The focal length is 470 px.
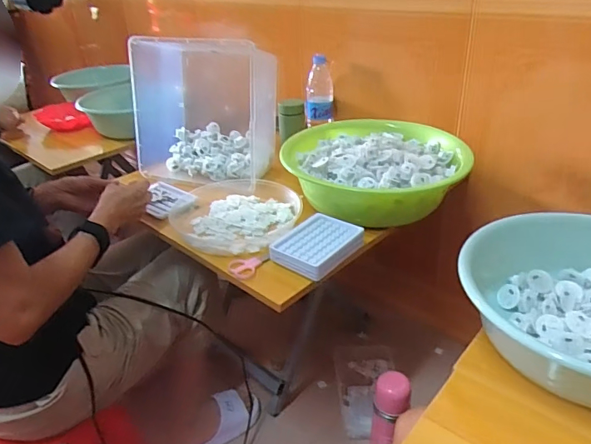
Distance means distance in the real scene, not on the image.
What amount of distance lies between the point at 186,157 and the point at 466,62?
0.577 metres

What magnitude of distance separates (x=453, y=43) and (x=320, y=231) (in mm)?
436

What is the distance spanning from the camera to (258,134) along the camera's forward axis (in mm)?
873

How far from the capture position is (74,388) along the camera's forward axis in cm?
67.6

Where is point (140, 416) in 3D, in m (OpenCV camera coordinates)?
(-0.270, 0.339, 0.815)

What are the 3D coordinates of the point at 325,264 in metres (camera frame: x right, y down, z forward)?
(0.044, 0.062, 0.682)

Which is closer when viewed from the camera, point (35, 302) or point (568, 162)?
point (35, 302)

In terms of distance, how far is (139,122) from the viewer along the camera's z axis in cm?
91.9

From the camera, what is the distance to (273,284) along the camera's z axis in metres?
0.687

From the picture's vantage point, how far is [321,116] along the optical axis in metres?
1.080

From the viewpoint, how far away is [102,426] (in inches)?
29.28

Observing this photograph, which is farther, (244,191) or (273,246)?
(244,191)

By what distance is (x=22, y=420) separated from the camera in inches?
25.97

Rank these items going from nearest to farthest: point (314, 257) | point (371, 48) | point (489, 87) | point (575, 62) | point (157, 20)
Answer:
point (314, 257) → point (575, 62) → point (489, 87) → point (371, 48) → point (157, 20)

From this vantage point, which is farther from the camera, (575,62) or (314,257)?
(575,62)

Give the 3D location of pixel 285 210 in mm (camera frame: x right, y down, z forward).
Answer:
(-17, -21, 830)

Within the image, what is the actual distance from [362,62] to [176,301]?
1.995 ft

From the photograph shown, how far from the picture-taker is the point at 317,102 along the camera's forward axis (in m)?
1.065

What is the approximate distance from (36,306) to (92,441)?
294mm

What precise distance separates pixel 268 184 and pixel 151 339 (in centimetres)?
34.4

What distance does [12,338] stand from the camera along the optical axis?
0.559 m

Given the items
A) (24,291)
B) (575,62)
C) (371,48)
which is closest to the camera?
(24,291)

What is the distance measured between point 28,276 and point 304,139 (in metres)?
0.528
